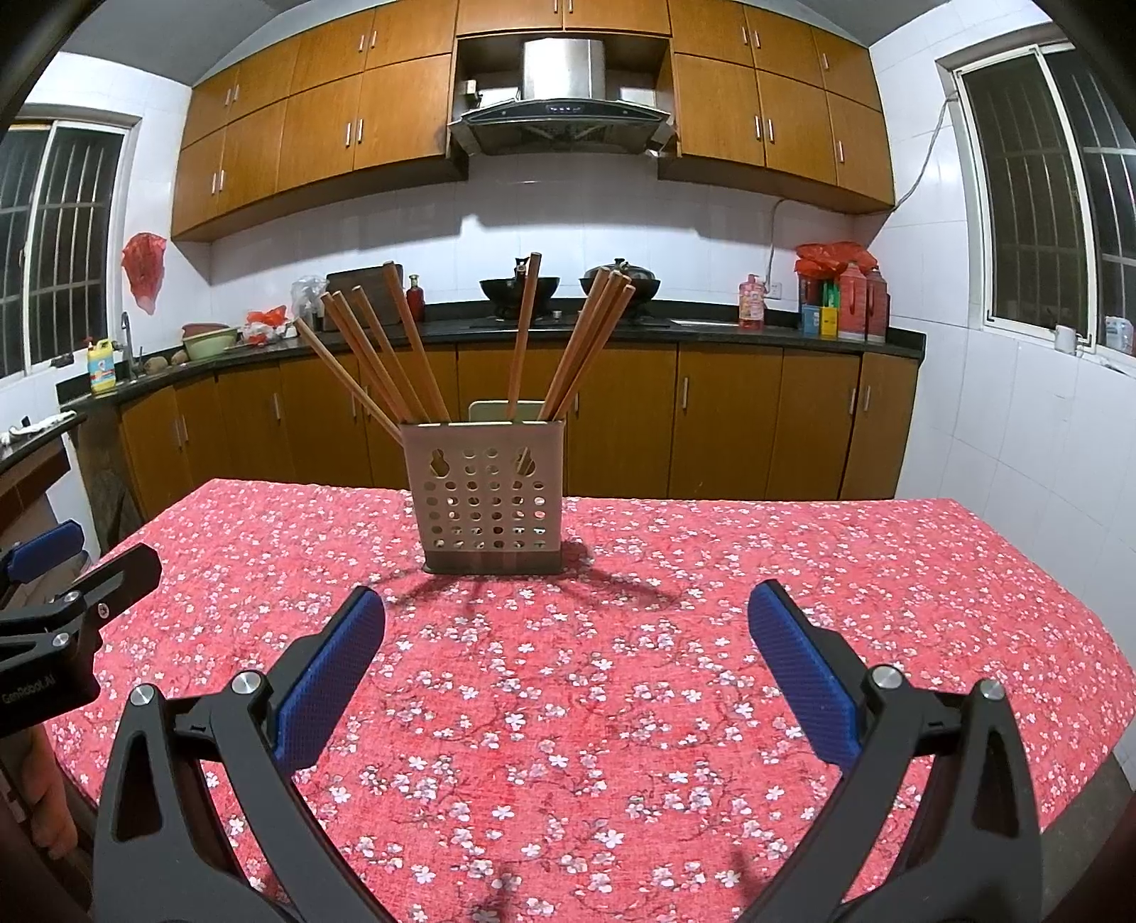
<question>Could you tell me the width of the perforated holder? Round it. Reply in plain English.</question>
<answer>About 13 cm across.</answer>
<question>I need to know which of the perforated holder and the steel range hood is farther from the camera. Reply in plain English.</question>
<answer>That would be the steel range hood.</answer>
